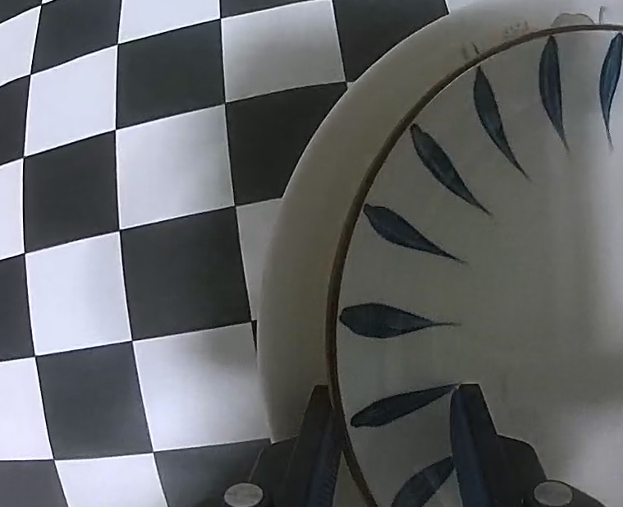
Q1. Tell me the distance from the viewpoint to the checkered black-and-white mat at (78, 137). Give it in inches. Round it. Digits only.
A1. 7

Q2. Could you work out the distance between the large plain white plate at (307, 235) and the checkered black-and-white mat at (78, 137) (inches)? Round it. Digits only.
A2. 5

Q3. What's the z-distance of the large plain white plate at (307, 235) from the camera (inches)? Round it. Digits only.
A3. 5

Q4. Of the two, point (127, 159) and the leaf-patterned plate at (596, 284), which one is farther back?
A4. point (127, 159)

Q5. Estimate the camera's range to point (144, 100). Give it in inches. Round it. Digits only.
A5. 7

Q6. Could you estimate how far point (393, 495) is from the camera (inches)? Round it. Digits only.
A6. 4

